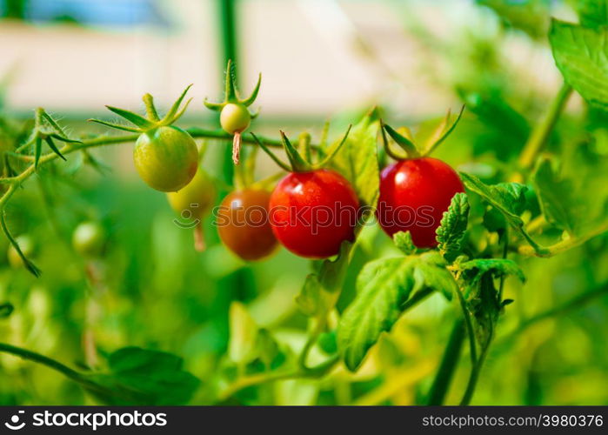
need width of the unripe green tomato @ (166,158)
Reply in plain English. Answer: The unripe green tomato @ (166,158) is roughly 0.7 inches across.
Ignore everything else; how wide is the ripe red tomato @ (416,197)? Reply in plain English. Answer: Width-wise, the ripe red tomato @ (416,197) comes in at 1.0 inches.
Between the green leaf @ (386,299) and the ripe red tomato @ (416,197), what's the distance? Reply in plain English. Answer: The green leaf @ (386,299) and the ripe red tomato @ (416,197) are 1.4 inches apart.
